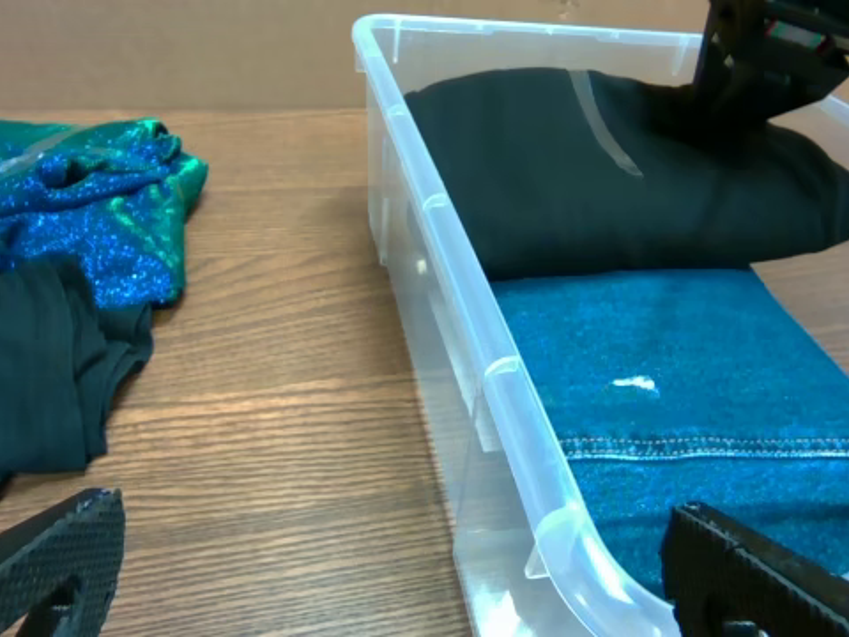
The lateral correction needed for the black garment @ (736, 200) is to the right.
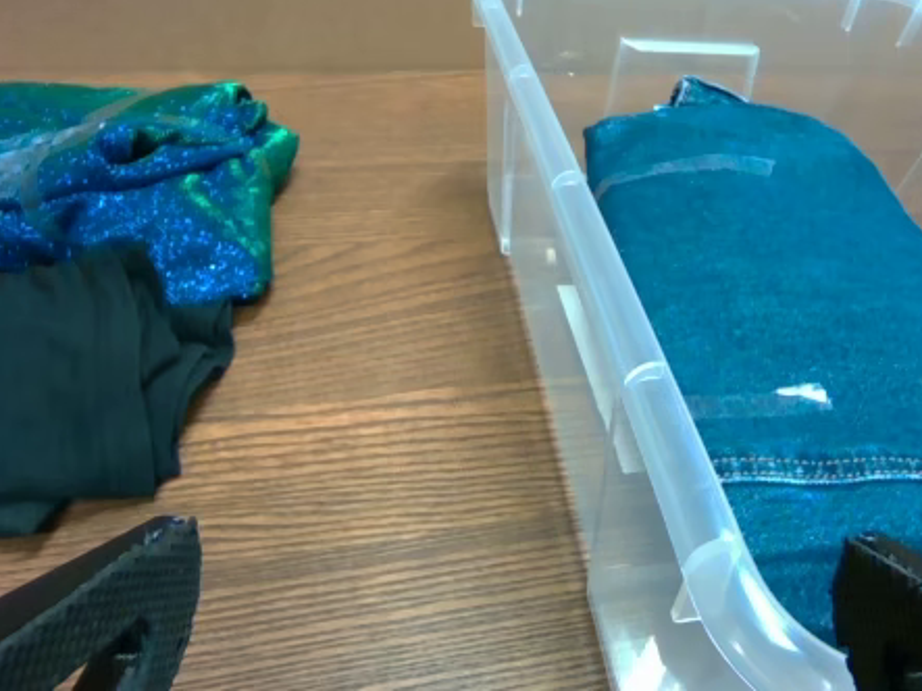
The lateral correction needed for the black garment @ (73, 365) is to the left.
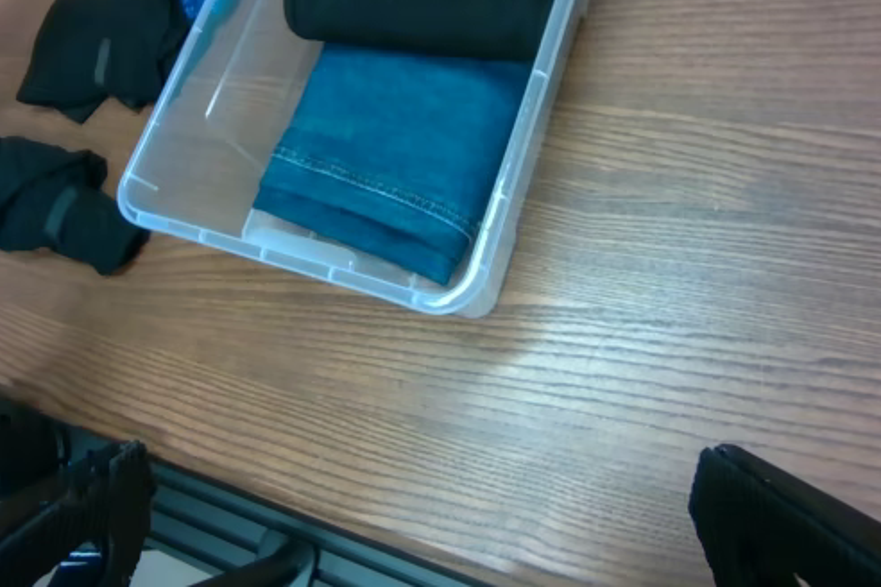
The lateral correction needed for the jeans @ (380, 176) is to the left.
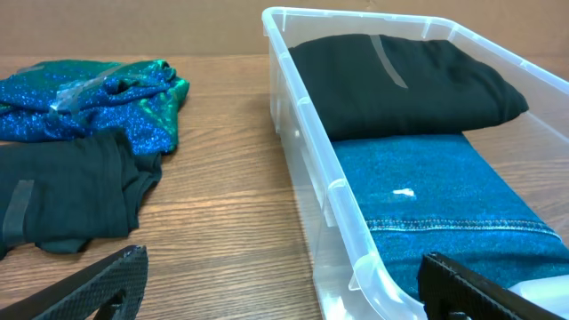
The lateral correction needed for the black garment @ (457, 98) is to the right.
